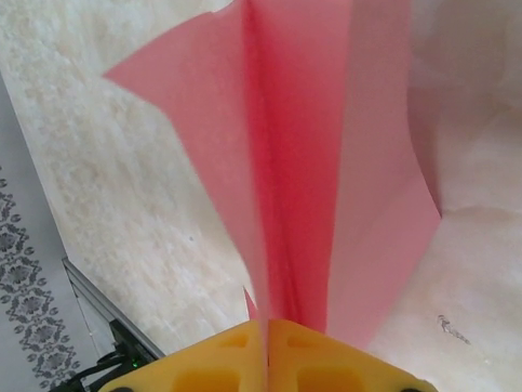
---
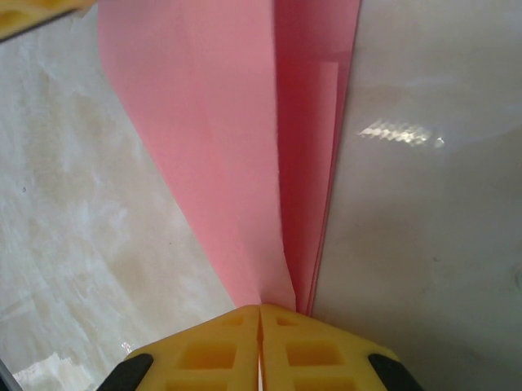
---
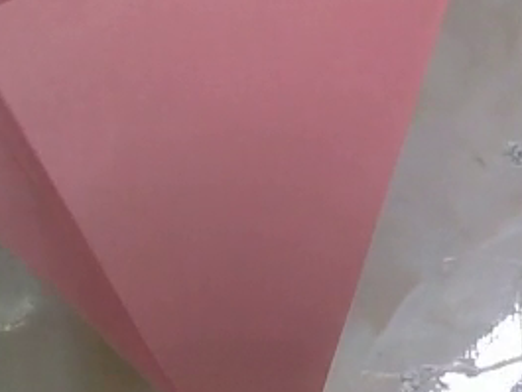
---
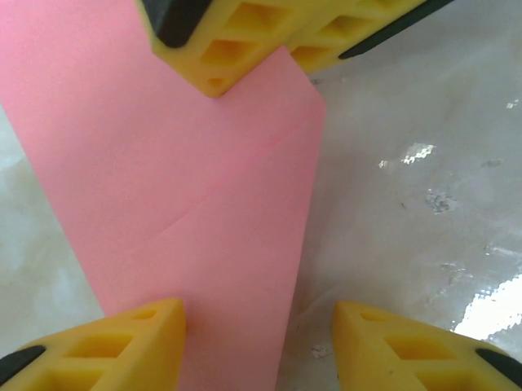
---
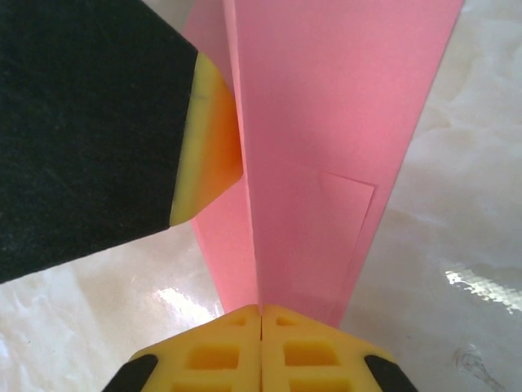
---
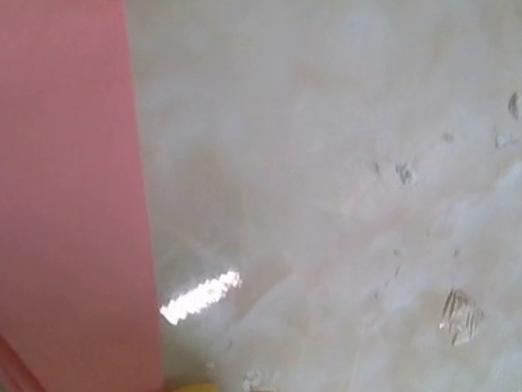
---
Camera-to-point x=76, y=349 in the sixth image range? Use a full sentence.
Along the camera's viewing axis, point x=76, y=349 in the sixth image is 3 inches out.
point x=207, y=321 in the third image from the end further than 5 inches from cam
no
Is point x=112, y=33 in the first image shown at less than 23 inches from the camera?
yes
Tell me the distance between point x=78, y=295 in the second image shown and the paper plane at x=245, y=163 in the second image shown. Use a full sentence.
The paper plane at x=245, y=163 in the second image shown lies at a distance from point x=78, y=295 in the second image shown of about 5 inches.
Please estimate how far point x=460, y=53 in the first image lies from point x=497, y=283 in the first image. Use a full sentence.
The distance separating point x=460, y=53 in the first image and point x=497, y=283 in the first image is roughly 3 inches.
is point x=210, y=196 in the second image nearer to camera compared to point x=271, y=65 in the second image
no
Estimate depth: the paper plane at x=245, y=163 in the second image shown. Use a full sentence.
The camera depth at the paper plane at x=245, y=163 in the second image shown is 3 inches.
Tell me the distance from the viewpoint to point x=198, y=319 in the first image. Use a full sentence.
From where the picture was taken, point x=198, y=319 in the first image is about 13 inches away.
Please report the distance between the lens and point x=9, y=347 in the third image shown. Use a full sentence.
The z-distance from the camera to point x=9, y=347 in the third image shown is 6 inches.
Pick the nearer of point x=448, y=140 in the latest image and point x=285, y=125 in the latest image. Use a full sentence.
Checking point x=448, y=140 in the latest image against point x=285, y=125 in the latest image, the one with less depth is point x=285, y=125 in the latest image.
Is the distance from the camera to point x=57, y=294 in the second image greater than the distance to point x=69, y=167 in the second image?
yes
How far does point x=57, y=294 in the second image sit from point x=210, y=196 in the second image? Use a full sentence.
The real-world distance between point x=210, y=196 in the second image and point x=57, y=294 in the second image is approximately 6 inches.
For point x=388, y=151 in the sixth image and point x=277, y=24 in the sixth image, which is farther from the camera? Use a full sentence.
Ranking point x=388, y=151 in the sixth image and point x=277, y=24 in the sixth image by depth, the farther comes out as point x=388, y=151 in the sixth image.
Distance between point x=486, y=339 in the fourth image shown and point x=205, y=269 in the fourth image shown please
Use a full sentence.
distance from point x=486, y=339 in the fourth image shown to point x=205, y=269 in the fourth image shown is roughly 3 inches
